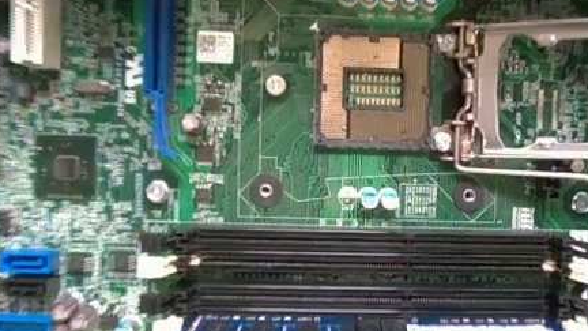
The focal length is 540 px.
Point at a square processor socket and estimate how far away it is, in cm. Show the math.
Location: (373, 76)
Opposite edges: (317, 90), (429, 93)
Span in pixels = sqrt((429 - 317)**2 + (93 - 90)**2) = 112 px
True span ~ 4.1 cm
Distance from the camera = focal length * true span / span in pixels = 540 * 4.1 / 112 = 19.8 cm
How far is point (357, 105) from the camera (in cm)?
19.7
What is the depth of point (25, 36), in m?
0.177
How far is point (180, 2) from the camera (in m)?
0.193
